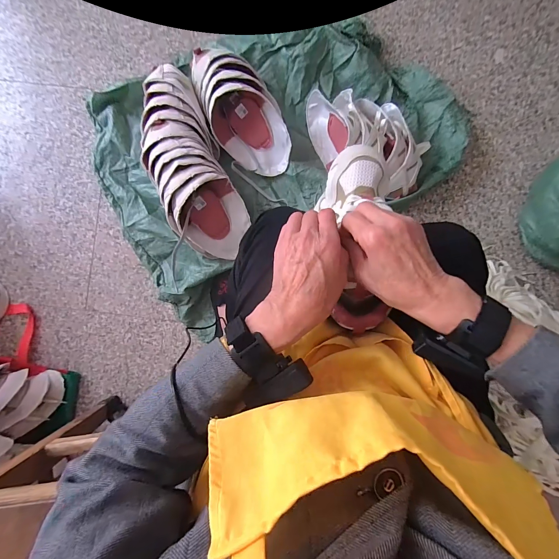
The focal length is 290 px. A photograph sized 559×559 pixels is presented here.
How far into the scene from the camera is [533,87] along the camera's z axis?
0.687 metres

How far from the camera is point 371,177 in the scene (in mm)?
365

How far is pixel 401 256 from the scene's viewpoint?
276 mm

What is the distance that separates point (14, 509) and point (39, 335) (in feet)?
1.639

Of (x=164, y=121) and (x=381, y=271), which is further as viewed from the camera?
(x=164, y=121)

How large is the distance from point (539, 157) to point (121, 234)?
1023 mm

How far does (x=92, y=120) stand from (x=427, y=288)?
83.6 centimetres

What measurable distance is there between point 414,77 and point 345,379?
0.721 meters

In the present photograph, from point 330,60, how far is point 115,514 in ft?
2.793

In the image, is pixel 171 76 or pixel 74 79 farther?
pixel 74 79

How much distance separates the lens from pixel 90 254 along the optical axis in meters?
0.726

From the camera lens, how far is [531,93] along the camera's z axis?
2.257 ft

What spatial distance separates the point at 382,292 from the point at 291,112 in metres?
0.609

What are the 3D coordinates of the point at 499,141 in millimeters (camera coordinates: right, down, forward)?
(531, -332, 701)

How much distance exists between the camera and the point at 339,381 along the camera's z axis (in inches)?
12.64

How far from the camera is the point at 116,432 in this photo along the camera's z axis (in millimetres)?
242

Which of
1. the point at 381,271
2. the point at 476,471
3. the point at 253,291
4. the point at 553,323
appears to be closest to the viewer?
the point at 476,471

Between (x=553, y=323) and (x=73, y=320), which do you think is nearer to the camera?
(x=553, y=323)

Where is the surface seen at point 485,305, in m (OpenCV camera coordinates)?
(0.189, 0.024, 0.267)

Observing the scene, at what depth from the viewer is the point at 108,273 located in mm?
724

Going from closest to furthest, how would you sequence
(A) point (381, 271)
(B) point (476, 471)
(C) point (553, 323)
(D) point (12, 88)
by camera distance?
1. (B) point (476, 471)
2. (A) point (381, 271)
3. (C) point (553, 323)
4. (D) point (12, 88)

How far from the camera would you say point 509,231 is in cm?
70.3

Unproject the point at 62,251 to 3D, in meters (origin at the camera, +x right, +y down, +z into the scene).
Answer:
(-0.539, -0.071, 0.724)
